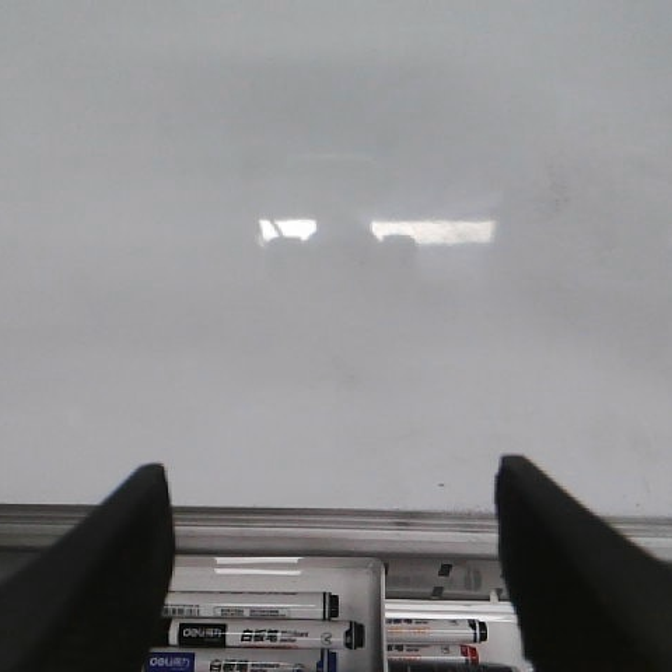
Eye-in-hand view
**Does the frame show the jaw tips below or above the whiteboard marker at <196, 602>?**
The jaw tips appear above the whiteboard marker at <196, 602> in the frame.

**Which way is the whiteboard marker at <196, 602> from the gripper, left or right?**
Looks like left.

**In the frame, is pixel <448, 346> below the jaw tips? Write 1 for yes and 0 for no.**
0.

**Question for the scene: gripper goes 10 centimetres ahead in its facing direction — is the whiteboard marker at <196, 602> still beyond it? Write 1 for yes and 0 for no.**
1

